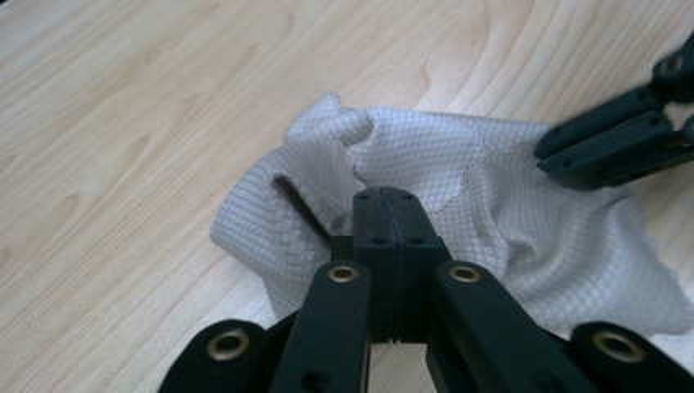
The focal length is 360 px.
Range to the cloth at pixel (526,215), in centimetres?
Roughly 12.9cm
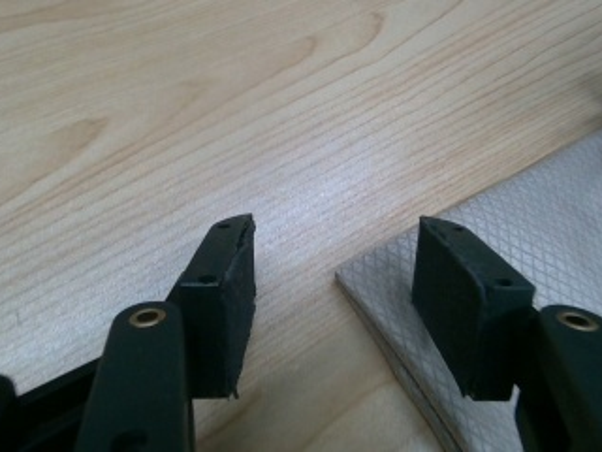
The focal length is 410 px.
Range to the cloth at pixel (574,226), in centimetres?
Roughly 13.0cm
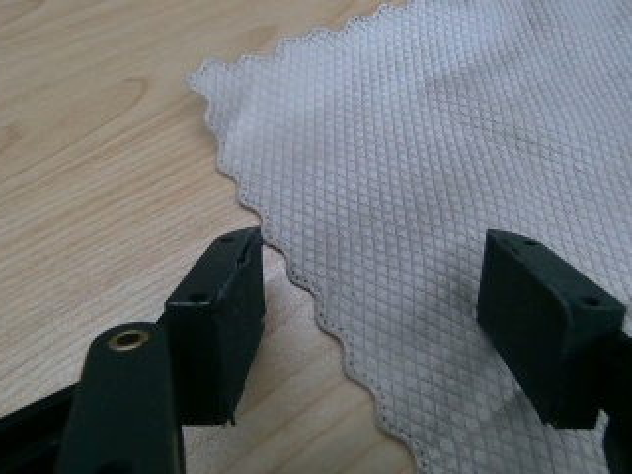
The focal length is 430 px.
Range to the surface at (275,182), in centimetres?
Roughly 12.6cm
